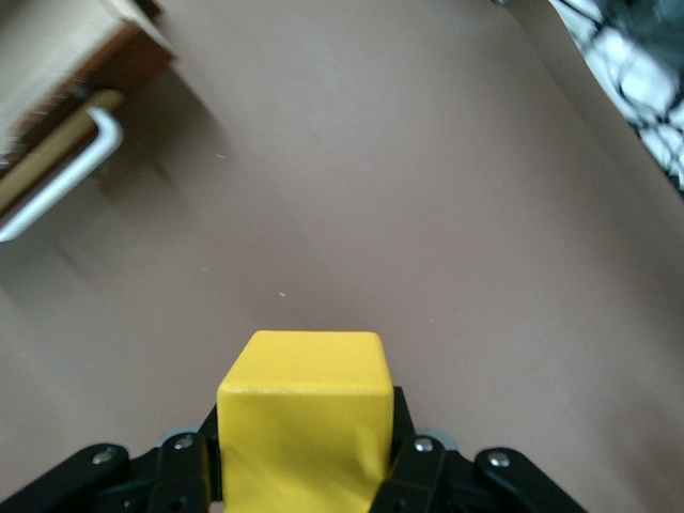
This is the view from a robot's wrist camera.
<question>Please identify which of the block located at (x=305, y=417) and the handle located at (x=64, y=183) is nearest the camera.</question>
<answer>the block</answer>
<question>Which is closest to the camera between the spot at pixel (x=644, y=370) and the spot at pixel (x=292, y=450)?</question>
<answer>the spot at pixel (x=292, y=450)</answer>
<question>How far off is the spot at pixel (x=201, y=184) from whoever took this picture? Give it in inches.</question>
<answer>around 20.3 in</answer>
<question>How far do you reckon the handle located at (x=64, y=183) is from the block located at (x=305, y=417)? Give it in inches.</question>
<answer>around 14.4 in</answer>
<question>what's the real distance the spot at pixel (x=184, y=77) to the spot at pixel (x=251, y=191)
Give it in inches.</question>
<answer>around 6.4 in</answer>
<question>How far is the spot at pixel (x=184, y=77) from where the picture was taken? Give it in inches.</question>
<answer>around 19.9 in</answer>
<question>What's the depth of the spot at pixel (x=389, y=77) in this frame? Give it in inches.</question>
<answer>around 19.5 in</answer>
